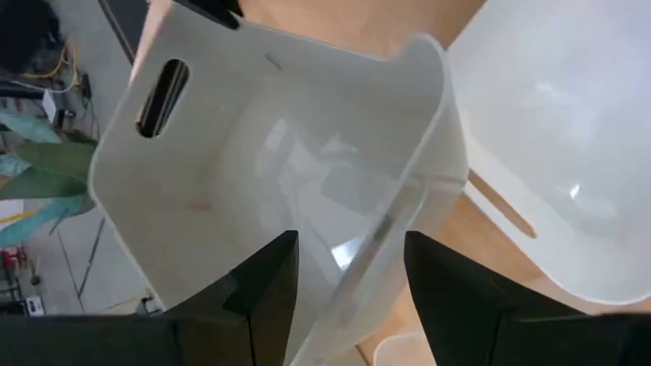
The white basket at <550, 57> is located 18.0 cm from the end effector's fingertips.
